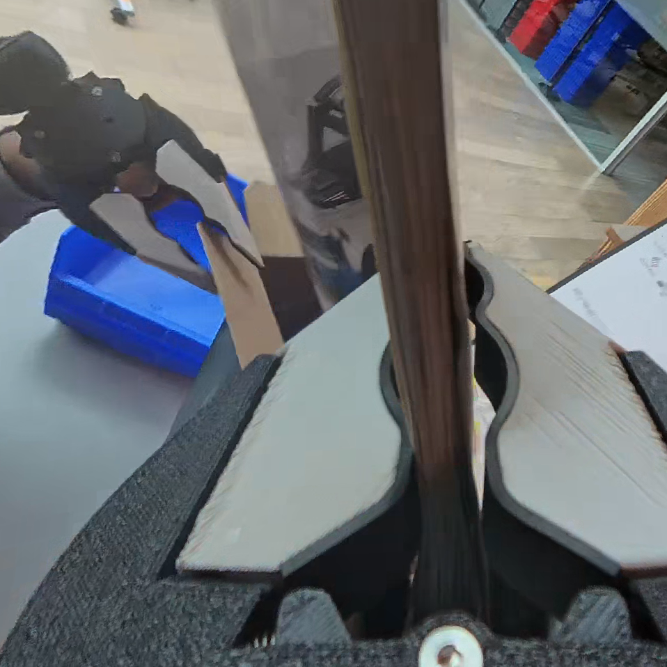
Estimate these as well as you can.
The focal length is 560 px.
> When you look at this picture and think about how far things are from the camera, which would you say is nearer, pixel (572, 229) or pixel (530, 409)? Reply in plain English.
Pixel (530, 409) is closer.
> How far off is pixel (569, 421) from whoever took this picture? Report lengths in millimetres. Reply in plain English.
Depth: 77 millimeters.
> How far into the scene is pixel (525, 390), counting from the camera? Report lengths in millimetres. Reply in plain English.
Roughly 84 millimeters.
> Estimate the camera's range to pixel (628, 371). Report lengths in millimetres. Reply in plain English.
Roughly 84 millimeters.
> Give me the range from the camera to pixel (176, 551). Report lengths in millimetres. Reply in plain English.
72 millimeters.
